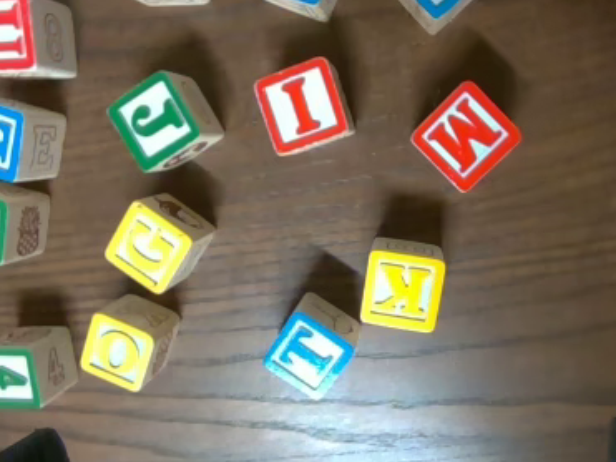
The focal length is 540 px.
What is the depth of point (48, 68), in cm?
22.3
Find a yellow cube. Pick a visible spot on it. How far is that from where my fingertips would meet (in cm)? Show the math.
Where the fingertips would meet: pixel (325, 461), depth ≈ 9.5 cm
Yellow cube: pixel (163, 235), depth ≈ 22.3 cm
Ahead = object depth - fingertip depth = 22.3 - 9.5 = 12.8 cm
Right of the fingertips ≈ -6.7 cm
Down from the fingertips ≈ -4.6 cm
Straight-line distance = √(ahead² + right² + down²) = √(12.8² + (-6.7)² + (-4.6)²) = 15.2 cm
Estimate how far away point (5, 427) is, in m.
0.293
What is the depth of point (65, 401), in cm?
28.4
